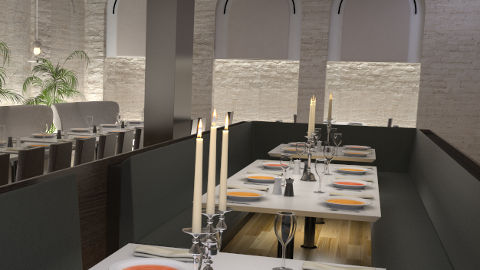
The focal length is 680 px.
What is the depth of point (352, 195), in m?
4.464
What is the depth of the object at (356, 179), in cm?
526.3
